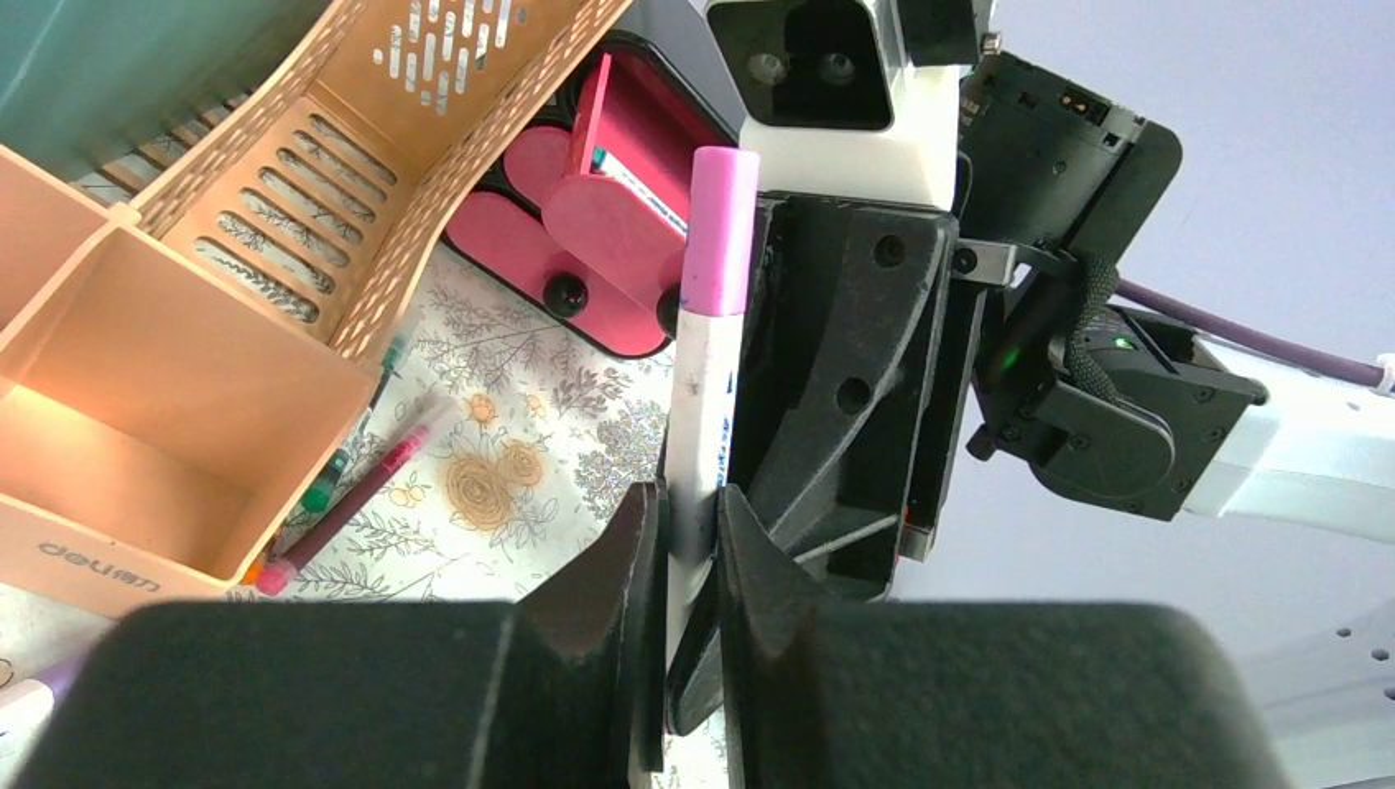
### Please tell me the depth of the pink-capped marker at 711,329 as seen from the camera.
Maybe 13.4 cm.

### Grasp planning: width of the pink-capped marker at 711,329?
About 1.2 cm.

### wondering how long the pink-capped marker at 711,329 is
Estimated 9.5 cm.

